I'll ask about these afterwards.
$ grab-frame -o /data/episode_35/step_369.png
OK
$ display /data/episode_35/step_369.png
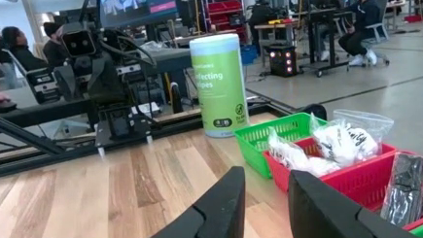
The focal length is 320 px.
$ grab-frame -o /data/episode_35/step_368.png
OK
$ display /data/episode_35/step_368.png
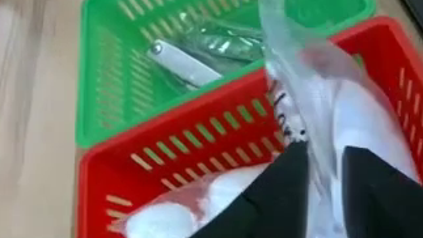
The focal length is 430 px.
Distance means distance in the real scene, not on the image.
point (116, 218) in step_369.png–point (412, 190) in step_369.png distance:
38.7 centimeters
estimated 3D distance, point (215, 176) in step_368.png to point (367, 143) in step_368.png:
7.0 centimeters
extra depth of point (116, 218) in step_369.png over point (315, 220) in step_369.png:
38.5 centimeters
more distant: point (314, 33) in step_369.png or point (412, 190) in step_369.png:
point (314, 33) in step_369.png
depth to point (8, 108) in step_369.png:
105.4 centimeters
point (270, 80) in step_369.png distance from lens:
529.8 centimeters
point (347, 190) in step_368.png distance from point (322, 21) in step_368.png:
17.0 centimeters
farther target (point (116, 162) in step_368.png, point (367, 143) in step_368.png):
point (116, 162) in step_368.png
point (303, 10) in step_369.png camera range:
507.9 centimeters
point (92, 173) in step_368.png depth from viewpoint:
20.2 centimeters
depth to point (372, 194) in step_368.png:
7.6 centimeters
